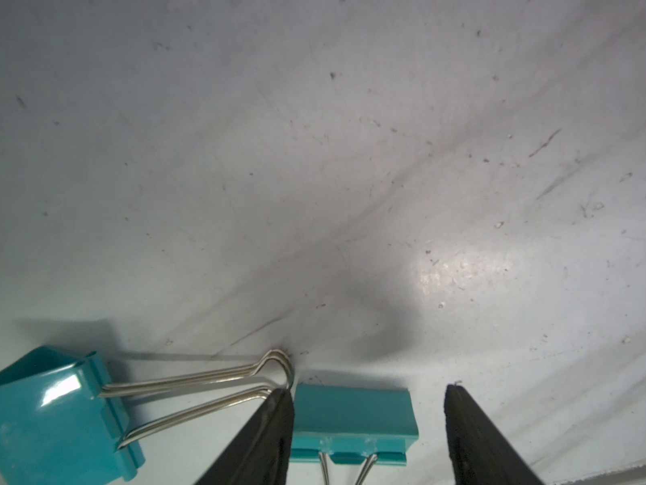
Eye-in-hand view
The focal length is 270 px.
### What's the straight distance from the point at <634, 255> over to the point at <384, 323>, in millimeters? Roughly is fine.
103 mm

### How much distance separates the camera from the point at <403, 229>, in millimeters? Roughly is fine.
Maybe 96 mm.

### How far is the point at <441, 338> from where the picture was taken, in millimeters? Roughly is fine.
Estimated at 107 mm.

### Please tell me whether the point at <384, 323> or the point at <173, 446> is farther from the camera.
The farther one is the point at <173, 446>.

